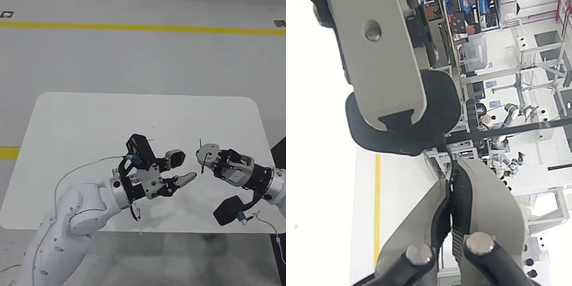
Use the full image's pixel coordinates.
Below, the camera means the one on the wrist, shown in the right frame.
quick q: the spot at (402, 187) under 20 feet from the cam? Yes
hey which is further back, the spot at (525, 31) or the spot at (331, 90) The spot at (525, 31)
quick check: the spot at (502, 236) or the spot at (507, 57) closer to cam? The spot at (502, 236)
